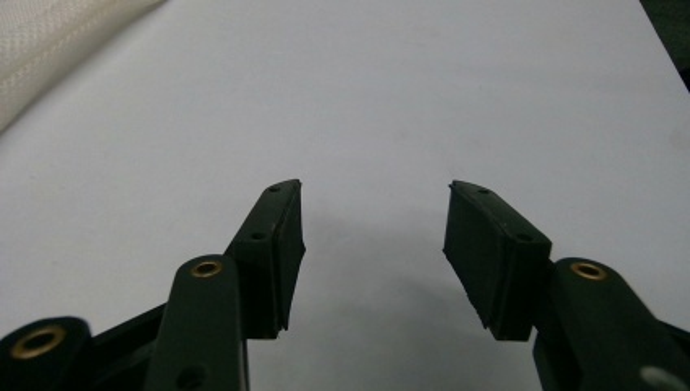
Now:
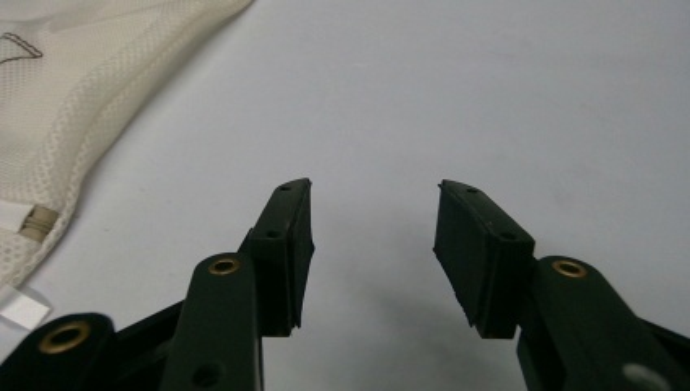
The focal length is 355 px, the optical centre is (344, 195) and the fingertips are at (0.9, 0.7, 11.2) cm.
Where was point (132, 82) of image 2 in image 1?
[27, 64]
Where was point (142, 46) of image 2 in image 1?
[40, 27]
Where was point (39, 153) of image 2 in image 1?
out of view
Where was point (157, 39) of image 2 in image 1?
[58, 21]
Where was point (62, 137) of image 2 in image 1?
out of view
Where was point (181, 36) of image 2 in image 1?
[89, 20]
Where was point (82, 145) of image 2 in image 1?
out of view
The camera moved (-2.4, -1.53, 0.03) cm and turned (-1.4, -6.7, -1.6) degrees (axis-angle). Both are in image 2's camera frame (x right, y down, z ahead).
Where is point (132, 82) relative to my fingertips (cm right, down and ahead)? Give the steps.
Same point in image 1: (27, 64)
Lens distortion: small
With the camera's turn undone = (27, 64) rotated by (1.4, 6.7, 1.6) degrees = (96, 59)
Disparity in x = 96 - 132 = -36 px
Pixels from centre = 96 - 344 = -248 px
Depth = (focal length * move right - pixels from centre * move ahead) / disparity = (355 * (-2.4) - (-248) * 0.03) / (-36) = (-852 - (-7.44)) / (-36) = -844.56 / (-36) = 23.5 cm
Right of the camera ~ -14.2 cm
Down from the camera ~ -7.5 cm
Offset = (right, down, depth) - fingertips = (-14.2, -7.5, 23.5) - (0.9, 0.7, 11.2) = (-15.1, -8.2, 12.3) cm
Between the fingers? no
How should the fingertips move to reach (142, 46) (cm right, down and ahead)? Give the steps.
Same point in image 1: (40, 27)
Lens distortion: small
With the camera's turn undone = (40, 27) rotated by (1.4, 6.7, 1.6) degrees = (107, 24)
Disparity in x = 107 - 142 = -35 px
Pixels from centre = 107 - 344 = -237 px
Depth = (focal length * move right - pixels from centre * move ahead) / disparity = (355 * (-2.4) - (-237) * 0.03) / (-35) = (-852 - (-7.11)) / (-35) = -844.89 / (-35) = 24.1 cm
Right of the camera ~ -13.9 cm
Down from the camera ~ -10.2 cm
Offset = (right, down, depth) - fingertips = (-13.9, -10.2, 24.1) - (0.9, 0.7, 11.2) = (-14.8, -10.9, 12.9) cm
Between the fingers? no
